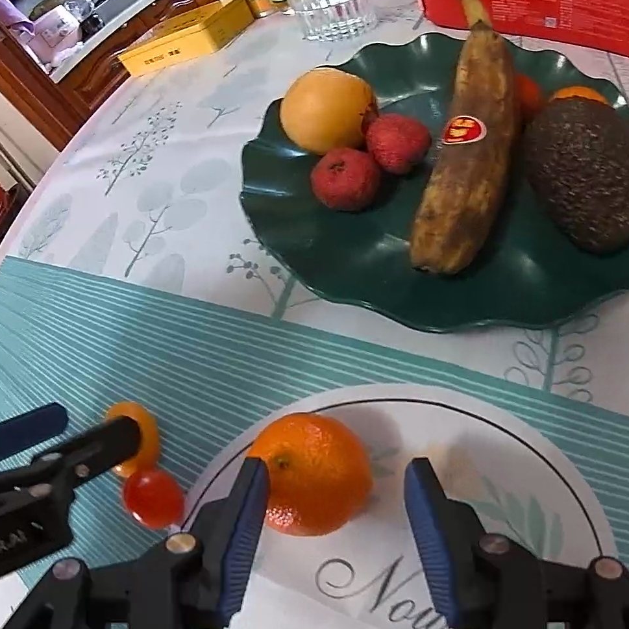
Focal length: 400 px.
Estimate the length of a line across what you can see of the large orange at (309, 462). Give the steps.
Real size ≈ 4.4 cm
Endpoints: (294, 413), (330, 531)
Size in pixels = √((330 − 294)² + (531 − 413)²) = 123 px
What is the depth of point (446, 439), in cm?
15.2
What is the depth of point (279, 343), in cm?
18.8
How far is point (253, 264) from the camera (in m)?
0.21
